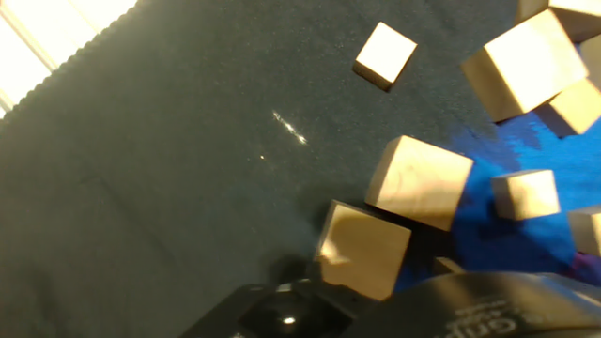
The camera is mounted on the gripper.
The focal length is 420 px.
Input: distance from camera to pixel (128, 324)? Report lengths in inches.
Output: 12.3
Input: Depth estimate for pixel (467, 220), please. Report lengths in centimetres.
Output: 31.5
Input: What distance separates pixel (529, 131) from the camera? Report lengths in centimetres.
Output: 31.7
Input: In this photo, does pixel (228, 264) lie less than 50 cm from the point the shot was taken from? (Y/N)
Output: Y
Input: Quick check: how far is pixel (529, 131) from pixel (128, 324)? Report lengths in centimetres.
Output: 32.8
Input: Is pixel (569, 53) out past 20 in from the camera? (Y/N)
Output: N
